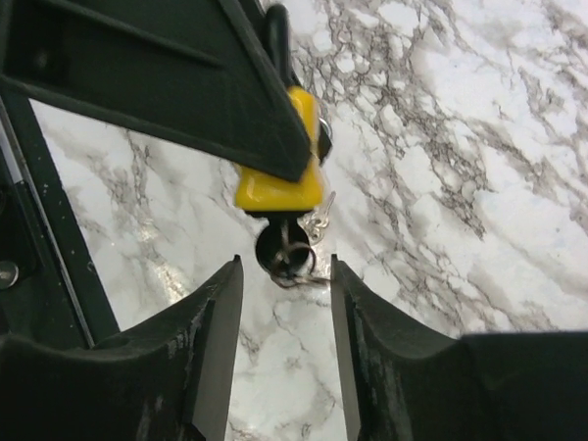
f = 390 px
Query: Estimate the distance between the camera and the spot at (141, 77).
Result: 10.3 cm
Query: In this picture, how far from the camera is the spot at (503, 147)?
Result: 42.6 cm
Query: Tell me the distance between the camera and the spot at (244, 437).
Result: 36.4 cm
Query: What distance separates the spot at (384, 48) from the camera?
Result: 46.5 cm
Query: Can you tell if the spot at (10, 223) is closer to the camera than the spot at (109, 32)? True or false?
Result: false
Query: Estimate the camera's range to the spot at (563, 228).
Result: 39.9 cm
